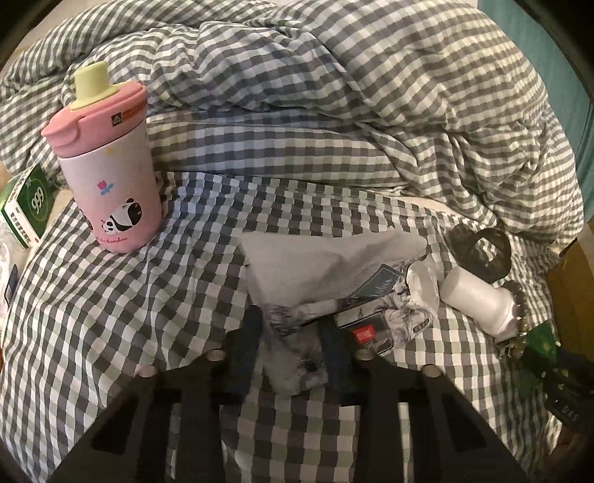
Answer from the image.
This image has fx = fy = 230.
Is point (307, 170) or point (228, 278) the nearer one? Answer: point (228, 278)
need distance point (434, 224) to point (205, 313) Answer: 23.2 cm
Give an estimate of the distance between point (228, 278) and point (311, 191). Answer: 12.4 cm
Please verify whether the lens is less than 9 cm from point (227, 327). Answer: no
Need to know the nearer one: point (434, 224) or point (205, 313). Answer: point (205, 313)
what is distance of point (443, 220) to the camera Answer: 22.3 cm
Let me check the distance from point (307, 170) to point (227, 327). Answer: 16.6 cm
